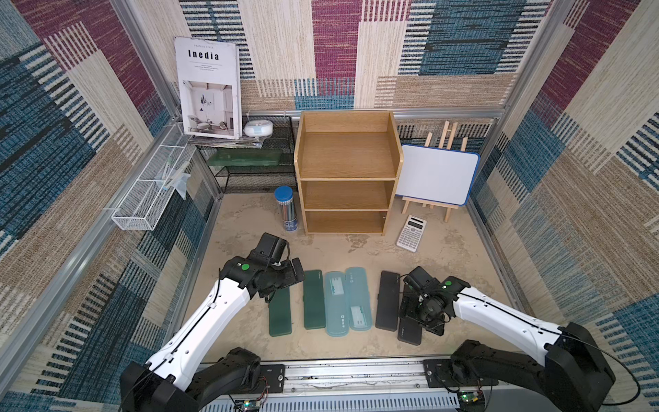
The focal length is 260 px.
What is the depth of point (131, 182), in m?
0.712
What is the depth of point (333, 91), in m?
0.910
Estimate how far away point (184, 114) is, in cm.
81.8
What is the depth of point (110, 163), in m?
0.672
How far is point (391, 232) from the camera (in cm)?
107.1
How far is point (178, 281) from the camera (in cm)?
95.8
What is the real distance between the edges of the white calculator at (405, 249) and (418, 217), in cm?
16.3
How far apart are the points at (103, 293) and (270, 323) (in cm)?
44.2
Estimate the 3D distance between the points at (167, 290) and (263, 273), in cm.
56.3
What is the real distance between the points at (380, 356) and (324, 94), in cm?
88.5
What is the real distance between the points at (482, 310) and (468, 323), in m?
0.386
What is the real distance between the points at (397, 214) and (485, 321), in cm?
65.0
